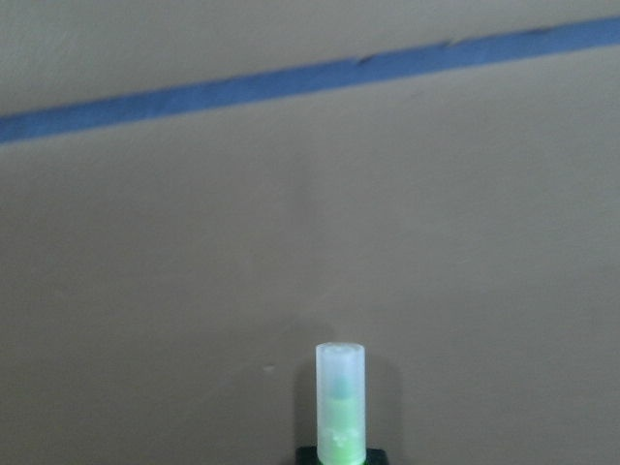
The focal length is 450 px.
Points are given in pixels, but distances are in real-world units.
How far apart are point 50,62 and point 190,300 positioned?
0.10m

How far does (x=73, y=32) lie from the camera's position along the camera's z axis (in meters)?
0.16

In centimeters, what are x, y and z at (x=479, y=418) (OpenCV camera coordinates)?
(5.9, 6.4, 15.9)

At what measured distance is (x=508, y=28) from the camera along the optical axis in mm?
161

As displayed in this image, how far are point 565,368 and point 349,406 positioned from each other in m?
0.08

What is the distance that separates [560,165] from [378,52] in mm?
76

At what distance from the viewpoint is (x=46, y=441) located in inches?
6.29

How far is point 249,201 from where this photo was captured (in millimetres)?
161

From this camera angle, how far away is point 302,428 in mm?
159

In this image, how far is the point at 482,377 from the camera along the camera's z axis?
6.25 inches

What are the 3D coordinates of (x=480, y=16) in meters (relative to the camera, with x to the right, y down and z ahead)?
(0.061, -0.078, 0.161)

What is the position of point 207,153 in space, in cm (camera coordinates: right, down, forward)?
(-3.7, -2.9, 16.1)

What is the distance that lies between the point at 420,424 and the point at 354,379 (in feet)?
0.11

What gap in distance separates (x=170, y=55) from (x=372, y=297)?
0.11 m

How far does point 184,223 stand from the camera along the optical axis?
0.16 meters

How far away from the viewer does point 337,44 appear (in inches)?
6.36

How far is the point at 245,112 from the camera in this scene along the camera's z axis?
16.2 cm
